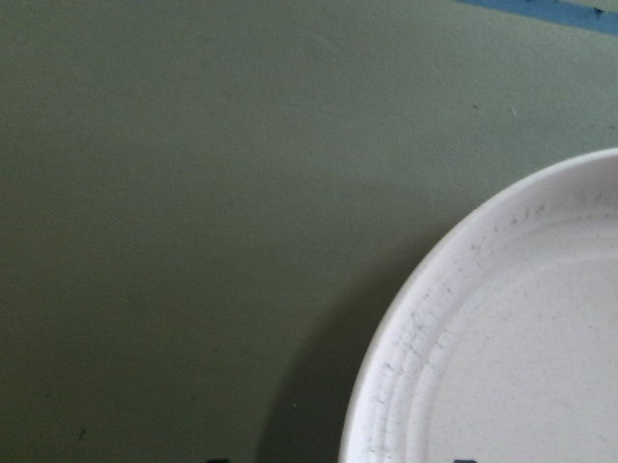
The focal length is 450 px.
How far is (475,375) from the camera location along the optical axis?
171 mm

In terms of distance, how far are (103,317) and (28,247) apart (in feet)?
0.121

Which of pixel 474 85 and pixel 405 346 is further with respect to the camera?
pixel 474 85

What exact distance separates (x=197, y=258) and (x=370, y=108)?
89 millimetres

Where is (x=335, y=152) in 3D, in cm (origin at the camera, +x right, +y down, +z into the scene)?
(1.0, -3.2, 17.5)

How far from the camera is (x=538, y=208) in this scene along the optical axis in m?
0.161

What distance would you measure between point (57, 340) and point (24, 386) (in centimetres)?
2.0

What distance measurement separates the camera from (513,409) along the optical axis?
0.568 feet

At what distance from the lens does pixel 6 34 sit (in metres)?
0.163

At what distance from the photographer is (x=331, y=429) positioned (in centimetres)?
17.2

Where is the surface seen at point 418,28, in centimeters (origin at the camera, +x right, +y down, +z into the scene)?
(4.4, -8.2, 17.9)

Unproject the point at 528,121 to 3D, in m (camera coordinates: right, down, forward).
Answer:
(0.090, -0.046, 0.184)

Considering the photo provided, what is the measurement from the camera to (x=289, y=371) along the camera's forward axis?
17.1 centimetres

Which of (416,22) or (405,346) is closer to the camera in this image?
(405,346)

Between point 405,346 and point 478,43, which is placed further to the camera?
point 478,43

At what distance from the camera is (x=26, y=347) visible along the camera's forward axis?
161 mm

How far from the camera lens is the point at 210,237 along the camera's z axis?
0.553 feet

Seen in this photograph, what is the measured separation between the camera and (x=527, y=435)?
17.3 centimetres

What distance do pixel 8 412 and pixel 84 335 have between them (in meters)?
0.038

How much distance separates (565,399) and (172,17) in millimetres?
212

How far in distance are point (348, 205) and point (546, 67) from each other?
0.102m
